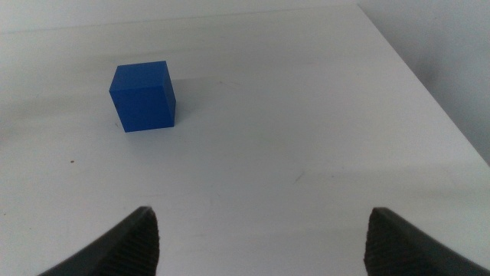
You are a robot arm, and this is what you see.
The fingertips would come level with the blue cube after a forward move of 23 centimetres.
Relative to the end effector, the blue cube falls on the left.
